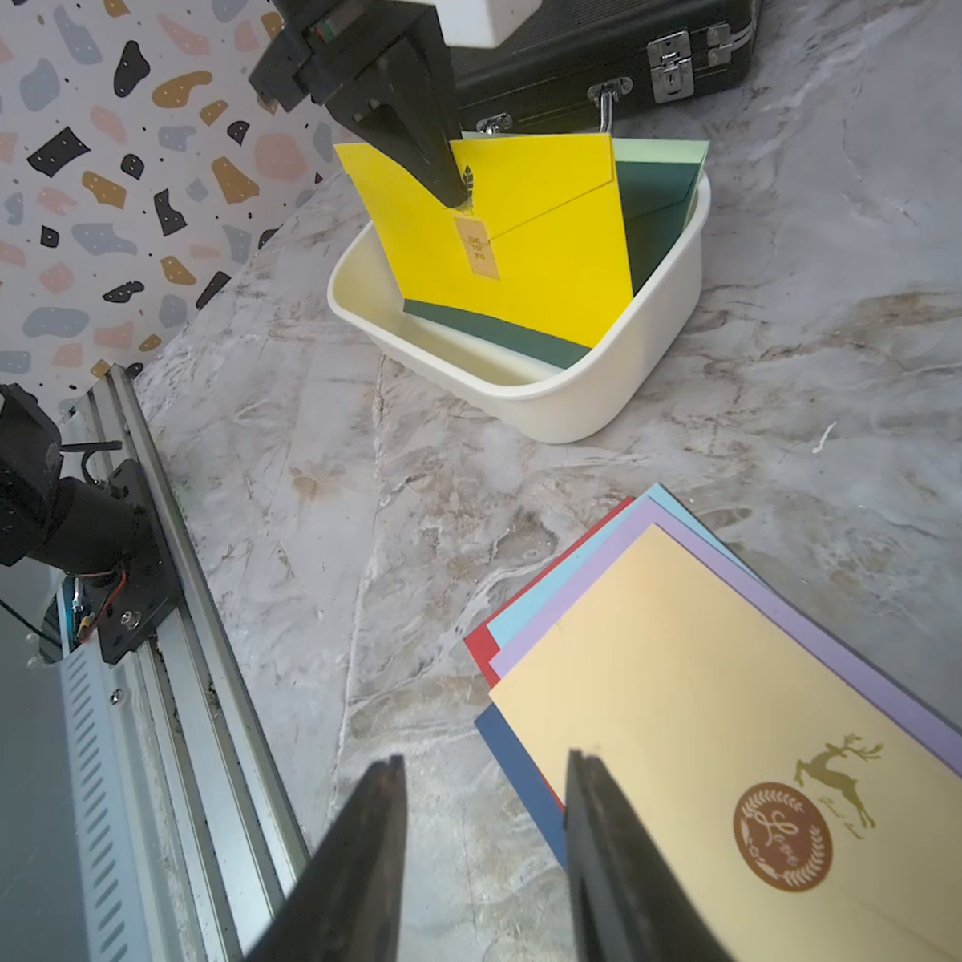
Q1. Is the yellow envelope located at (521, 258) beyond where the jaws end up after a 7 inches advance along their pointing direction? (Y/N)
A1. Y

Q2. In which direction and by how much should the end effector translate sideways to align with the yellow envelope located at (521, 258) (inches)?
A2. 0.7 inches to the right

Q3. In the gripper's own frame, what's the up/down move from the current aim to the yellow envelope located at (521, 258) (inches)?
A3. 2.2 inches up

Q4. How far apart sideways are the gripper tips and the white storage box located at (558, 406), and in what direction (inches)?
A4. 1.3 inches to the right

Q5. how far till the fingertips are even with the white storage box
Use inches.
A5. 7.5 inches

